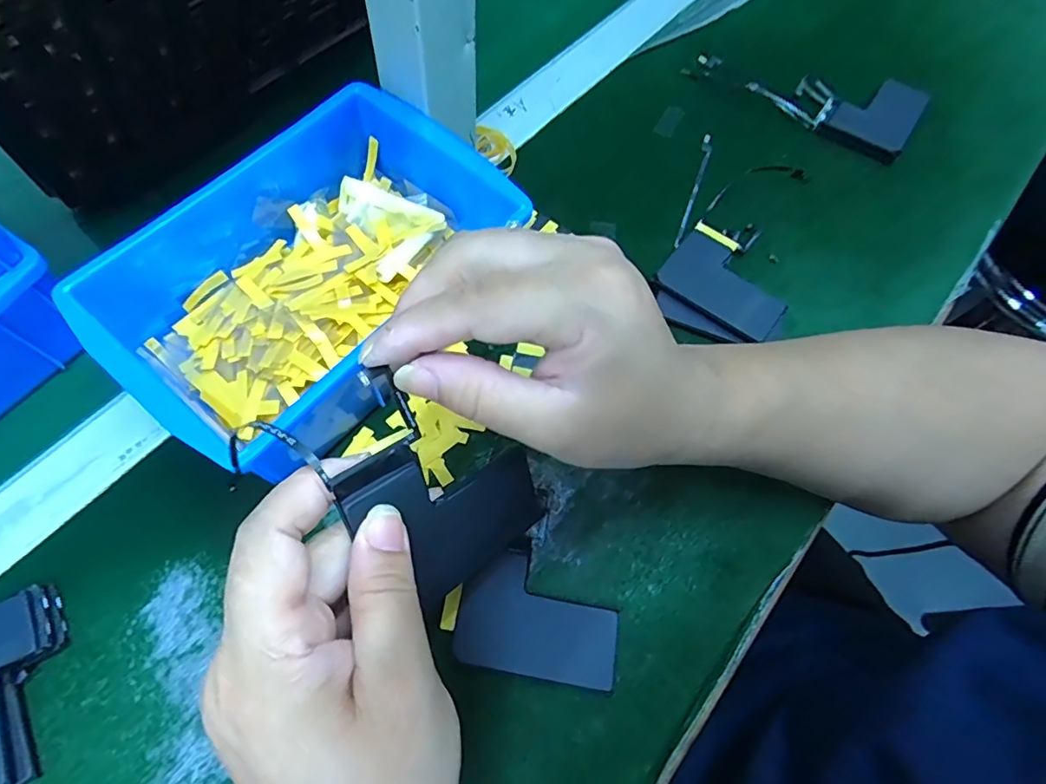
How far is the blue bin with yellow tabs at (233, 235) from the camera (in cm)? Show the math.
Edges: (439, 123), (148, 413)
True size ~ 22.2 cm
Size in the image = sqrt((439 - 148)**2 + (413 - 123)**2) = 411 px
Focal length ~ 500 px
Depth = focal length * true size / size in the image = 500 * 22.2 / 411 = 27.0 cm
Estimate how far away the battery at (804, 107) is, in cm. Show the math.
Edges: (700, 54), (906, 143)
True size ~ 16.9 cm
Size in the image = sqrt((906 - 700)**2 + (143 - 54)**2) = 224 px
Depth = focal length * true size / size in the image = 500 * 16.9 / 224 = 37.7 cm
